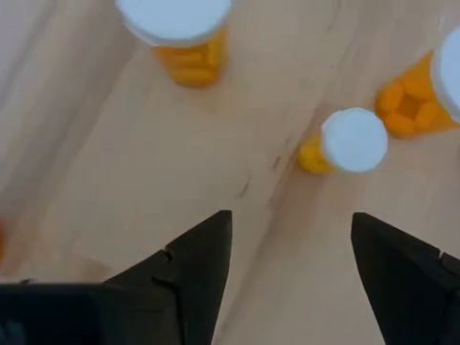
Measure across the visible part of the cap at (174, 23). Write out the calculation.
Real span ≈ 3.7 cm
Edges: (126, 23), (223, 23)
Span in the image = 223 - 126 = 97 px
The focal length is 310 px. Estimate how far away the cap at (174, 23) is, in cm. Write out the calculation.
Distance from the camera = focal length · real span / span in the image = 310 · 3.7 / 97 = 11.8 cm
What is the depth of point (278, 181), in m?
0.18
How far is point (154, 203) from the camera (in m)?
0.18
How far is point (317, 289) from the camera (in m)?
0.18
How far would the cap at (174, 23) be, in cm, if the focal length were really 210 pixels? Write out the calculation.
Distance from the camera = focal length · real span / span in the image = 210 · 3.7 / 97 = 8.0 cm
